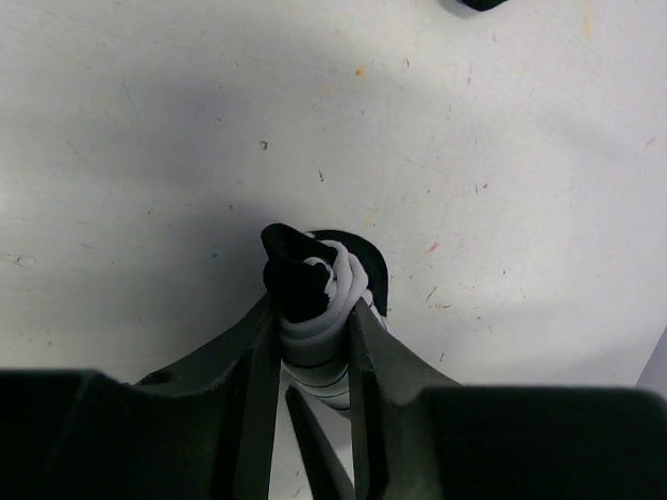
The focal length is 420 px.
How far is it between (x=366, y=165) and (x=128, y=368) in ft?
0.366

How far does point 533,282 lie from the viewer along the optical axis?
276 mm

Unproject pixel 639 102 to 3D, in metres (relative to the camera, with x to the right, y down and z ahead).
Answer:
(0.199, -0.096, 0.268)

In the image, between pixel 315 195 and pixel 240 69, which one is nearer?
pixel 240 69

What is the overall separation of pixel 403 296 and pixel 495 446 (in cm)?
17.5

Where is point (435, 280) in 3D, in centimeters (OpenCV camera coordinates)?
(5.3, 1.6, 21.4)

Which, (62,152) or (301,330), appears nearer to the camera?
(62,152)

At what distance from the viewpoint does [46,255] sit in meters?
0.112

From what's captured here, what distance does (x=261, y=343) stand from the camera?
98 mm

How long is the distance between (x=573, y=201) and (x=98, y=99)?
0.269m

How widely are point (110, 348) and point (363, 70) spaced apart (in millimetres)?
126

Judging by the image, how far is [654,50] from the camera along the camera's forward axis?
0.253m

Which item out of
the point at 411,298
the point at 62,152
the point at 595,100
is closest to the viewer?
the point at 62,152

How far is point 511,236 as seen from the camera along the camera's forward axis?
0.786 ft

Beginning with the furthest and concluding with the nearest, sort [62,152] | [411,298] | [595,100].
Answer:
1. [595,100]
2. [411,298]
3. [62,152]

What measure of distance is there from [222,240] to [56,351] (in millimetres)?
59

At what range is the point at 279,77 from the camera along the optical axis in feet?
0.427

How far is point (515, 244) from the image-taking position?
24.5cm

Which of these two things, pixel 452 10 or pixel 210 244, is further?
pixel 452 10

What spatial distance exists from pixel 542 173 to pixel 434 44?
115mm

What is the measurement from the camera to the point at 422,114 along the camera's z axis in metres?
0.169

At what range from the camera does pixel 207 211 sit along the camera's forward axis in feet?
0.438

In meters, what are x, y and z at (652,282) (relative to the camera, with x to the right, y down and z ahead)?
(0.330, 0.034, 0.425)
